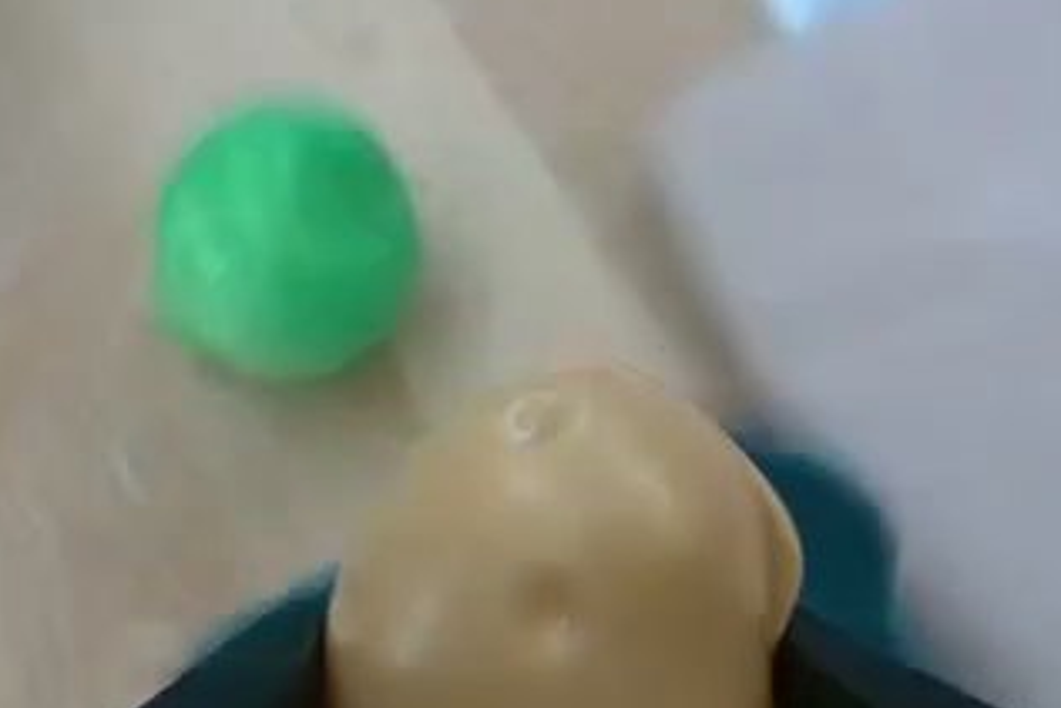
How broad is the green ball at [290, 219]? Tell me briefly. The physical width of the green ball at [290, 219] comes out to 4.7 cm.
